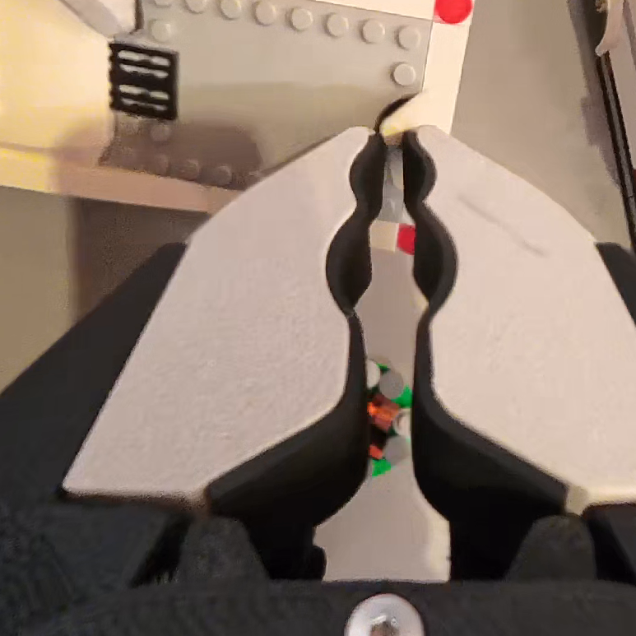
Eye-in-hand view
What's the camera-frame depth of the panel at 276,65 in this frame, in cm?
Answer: 14.2 cm.
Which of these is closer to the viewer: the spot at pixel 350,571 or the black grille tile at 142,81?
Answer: The black grille tile at 142,81.
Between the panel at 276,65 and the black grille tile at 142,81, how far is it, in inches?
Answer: 1.3 in.
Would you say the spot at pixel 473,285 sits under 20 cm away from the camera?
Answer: Yes.
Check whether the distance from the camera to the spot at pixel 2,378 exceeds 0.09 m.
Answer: Yes.
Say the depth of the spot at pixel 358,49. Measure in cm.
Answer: 13.6 cm.
